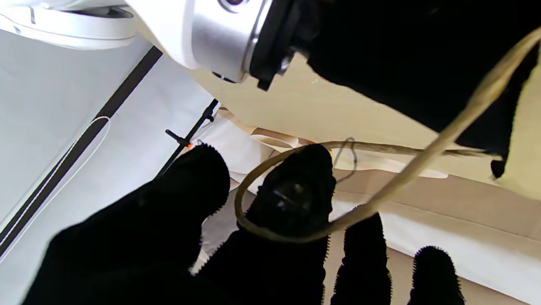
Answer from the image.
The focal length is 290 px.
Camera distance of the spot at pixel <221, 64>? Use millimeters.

Approximately 119 millimeters

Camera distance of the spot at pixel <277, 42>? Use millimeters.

Approximately 112 millimeters

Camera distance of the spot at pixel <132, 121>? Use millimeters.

Approximately 1022 millimeters

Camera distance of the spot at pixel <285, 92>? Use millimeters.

Approximately 509 millimeters

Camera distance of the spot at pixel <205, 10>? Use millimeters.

Approximately 101 millimeters

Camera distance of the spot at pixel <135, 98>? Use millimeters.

Approximately 1019 millimeters

